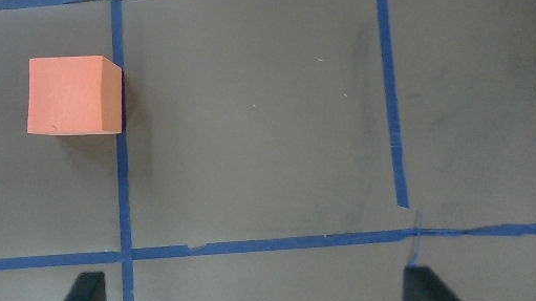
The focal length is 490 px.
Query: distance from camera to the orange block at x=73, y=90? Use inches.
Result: 15.2 in
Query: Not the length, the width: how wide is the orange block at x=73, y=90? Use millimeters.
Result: 77 mm
